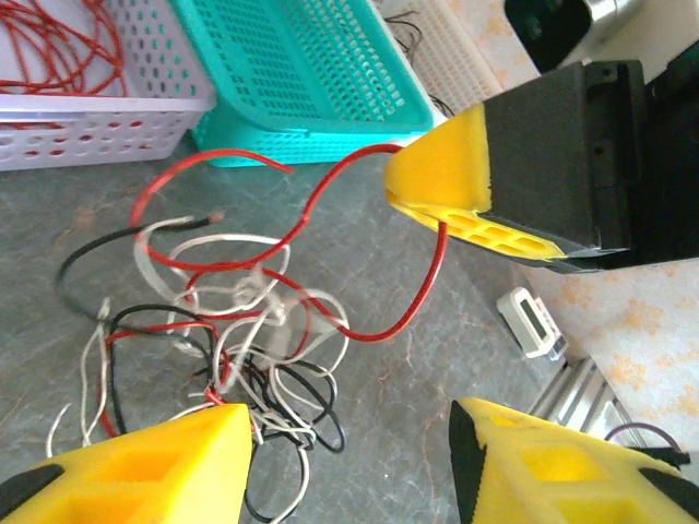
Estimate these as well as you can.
Input: Pick the nearer of the spot at pixel 683,355 and the spot at pixel 197,504. Answer in a sentence.
Output: In the comparison between the spot at pixel 683,355 and the spot at pixel 197,504, the closer to the camera is the spot at pixel 197,504.
Input: How far does the spot at pixel 398,16 lie from the point of view of this shot? Answer in a sentence.
Output: From the lens, the spot at pixel 398,16 is about 737 mm away.
Input: For the spot at pixel 74,333 and the spot at pixel 317,254, whose distance to the camera is larger? Answer in a sentence.
Output: Comparing how far the spot at pixel 74,333 and the spot at pixel 317,254 are from the camera, the farther is the spot at pixel 317,254.
Input: What's the camera depth reading for the spot at pixel 156,309? Answer in a sentence.
Output: The spot at pixel 156,309 is at a depth of 302 mm.
